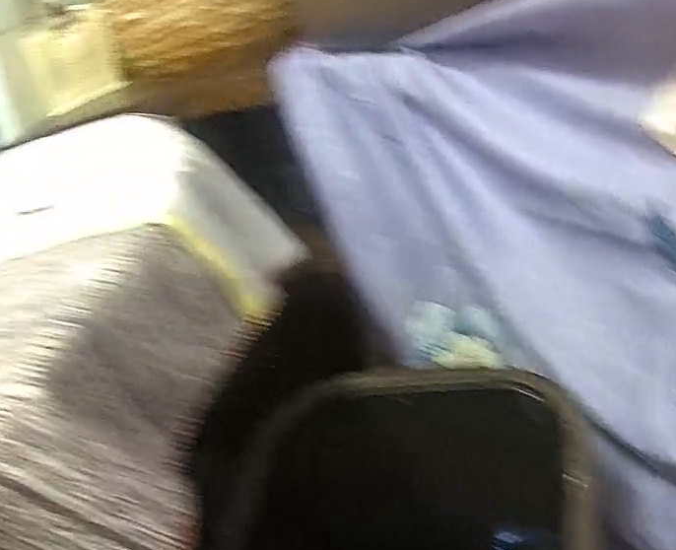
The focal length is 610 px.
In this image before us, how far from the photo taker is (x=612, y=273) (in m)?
0.414

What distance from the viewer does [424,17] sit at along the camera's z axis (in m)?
0.494

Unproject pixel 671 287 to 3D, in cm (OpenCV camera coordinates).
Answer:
(22.9, 0.0, 37.7)

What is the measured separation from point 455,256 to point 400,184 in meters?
0.084

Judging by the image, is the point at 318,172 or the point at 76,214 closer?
the point at 76,214

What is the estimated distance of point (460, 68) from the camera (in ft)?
1.572

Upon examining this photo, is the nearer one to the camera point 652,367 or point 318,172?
point 652,367

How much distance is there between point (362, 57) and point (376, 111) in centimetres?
5.5

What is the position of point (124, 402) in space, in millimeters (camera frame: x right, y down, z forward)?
(-90, 49, 239)

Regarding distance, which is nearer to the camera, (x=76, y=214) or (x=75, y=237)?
(x=75, y=237)

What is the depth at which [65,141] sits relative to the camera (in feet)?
1.862

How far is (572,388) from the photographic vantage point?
1.457ft

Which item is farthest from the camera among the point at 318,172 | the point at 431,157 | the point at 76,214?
the point at 318,172

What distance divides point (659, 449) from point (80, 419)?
37.5cm

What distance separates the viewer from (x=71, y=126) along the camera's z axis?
74.5 cm

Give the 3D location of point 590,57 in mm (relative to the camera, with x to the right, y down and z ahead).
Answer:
(171, -164, 389)

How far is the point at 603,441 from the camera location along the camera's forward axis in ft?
1.417

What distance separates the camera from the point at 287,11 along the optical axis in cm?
66.3

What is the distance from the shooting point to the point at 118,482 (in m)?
0.205

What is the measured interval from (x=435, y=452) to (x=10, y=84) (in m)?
0.912

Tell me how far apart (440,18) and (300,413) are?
1.146 feet

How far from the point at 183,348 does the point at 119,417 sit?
0.179 ft

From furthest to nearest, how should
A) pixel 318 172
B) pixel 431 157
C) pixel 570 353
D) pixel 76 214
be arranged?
1. pixel 318 172
2. pixel 431 157
3. pixel 570 353
4. pixel 76 214
